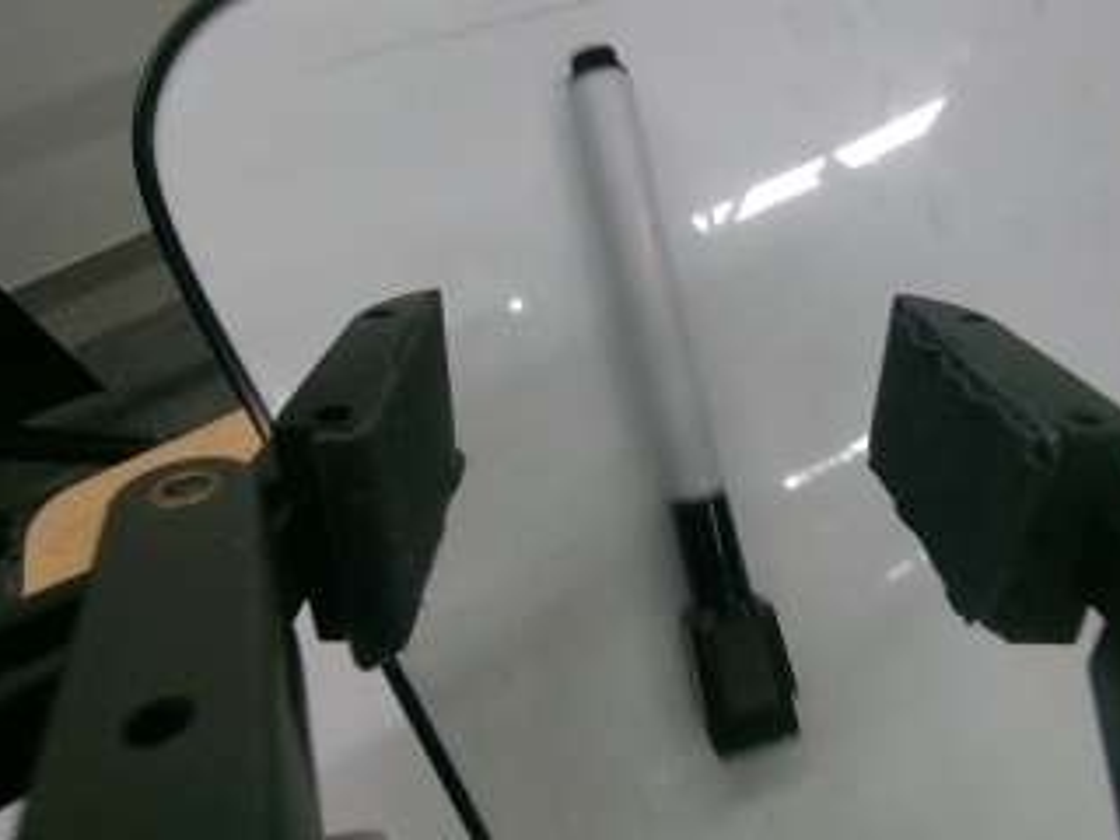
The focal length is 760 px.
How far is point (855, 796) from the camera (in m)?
0.145
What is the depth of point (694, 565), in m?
0.135
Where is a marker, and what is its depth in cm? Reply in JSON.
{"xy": [747, 673], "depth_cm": 13.7}
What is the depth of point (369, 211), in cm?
12.8
